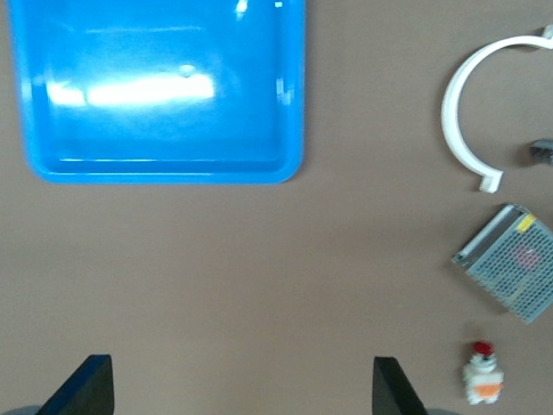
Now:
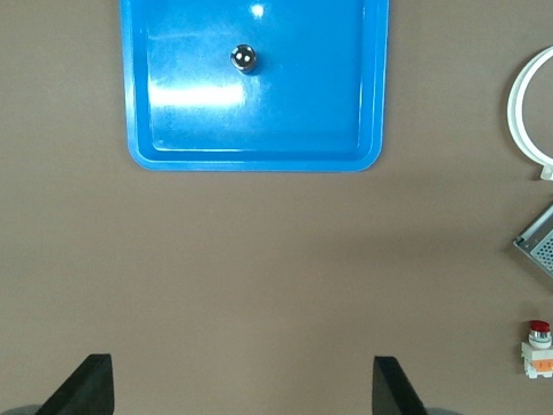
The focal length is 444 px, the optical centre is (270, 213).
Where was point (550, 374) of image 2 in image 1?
[492, 400]
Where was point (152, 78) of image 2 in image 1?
[51, 82]
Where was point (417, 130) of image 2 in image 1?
[345, 137]
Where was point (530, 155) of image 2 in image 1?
[468, 164]
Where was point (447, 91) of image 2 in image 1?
[376, 94]
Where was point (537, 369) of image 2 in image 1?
[479, 395]
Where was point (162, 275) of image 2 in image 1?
[75, 295]
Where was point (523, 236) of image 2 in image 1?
[463, 252]
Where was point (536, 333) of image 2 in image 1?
[479, 355]
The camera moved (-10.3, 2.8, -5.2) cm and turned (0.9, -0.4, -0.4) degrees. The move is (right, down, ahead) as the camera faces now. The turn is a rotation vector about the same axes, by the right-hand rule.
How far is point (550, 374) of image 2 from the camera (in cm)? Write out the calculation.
Match in image 1: (492, 400)
Lens distortion: small
Without the rotation = (492, 400) rotated by (-0.9, 0.4, 0.4) degrees = (496, 411)
Shift in x = 496 - 550 = -54 px
Pixels from centre = 496 - 270 = 226 px
Depth = (focal length * move right - pixels from centre * move ahead) / shift = (444 * (-10.3) - 226 * (-5.2)) / (-54) = (-4573.2 - (-1175.2)) / (-54) = -3398 / (-54) = 62.9 cm
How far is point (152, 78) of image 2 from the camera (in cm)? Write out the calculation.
Match in image 1: (51, 82)
Lens distortion: small
Without the rotation = (51, 82) rotated by (-0.9, 0.4, 0.4) degrees = (57, 88)
Shift in x = 57 - 152 = -95 px
Pixels from centre = 57 - 270 = -213 px
Depth = (focal length * move right - pixels from centre * move ahead) / shift = (444 * (-10.3) - (-213) * (-5.2)) / (-95) = (-4573.2 - 1107.6) / (-95) = -5680.8 / (-95) = 59.8 cm
